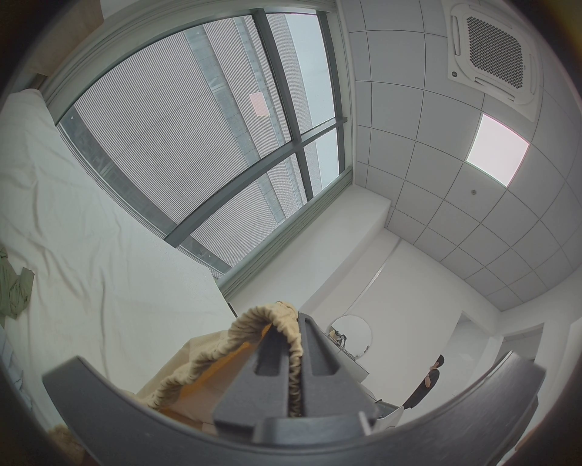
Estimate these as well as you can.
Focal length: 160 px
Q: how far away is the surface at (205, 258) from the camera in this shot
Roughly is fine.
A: Looks like 160 cm.
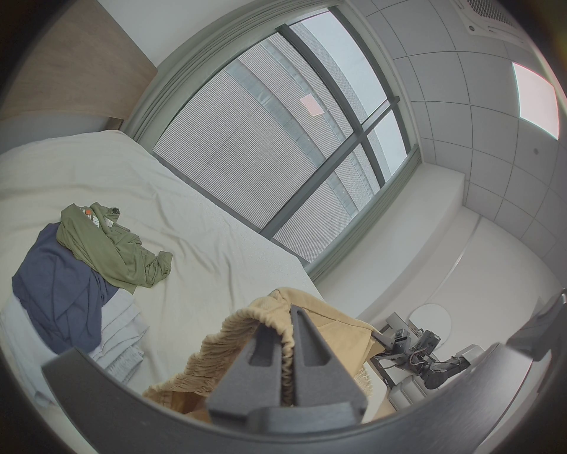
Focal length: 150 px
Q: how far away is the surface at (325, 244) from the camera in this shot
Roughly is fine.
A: Looks like 210 cm.
